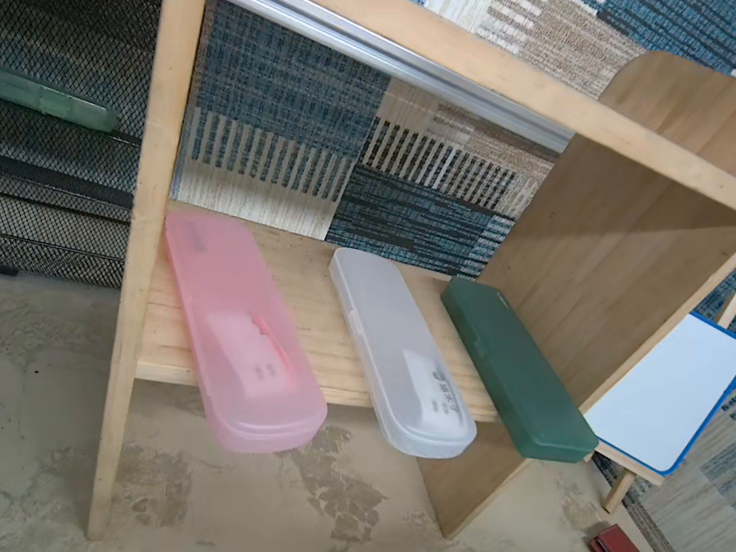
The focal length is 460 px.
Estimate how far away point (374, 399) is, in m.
0.335
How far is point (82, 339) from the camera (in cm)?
54.5
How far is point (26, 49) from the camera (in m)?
0.450
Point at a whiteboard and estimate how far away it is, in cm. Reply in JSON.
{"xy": [650, 417], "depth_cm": 64.4}
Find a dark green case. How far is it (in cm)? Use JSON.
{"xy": [545, 424], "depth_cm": 36.5}
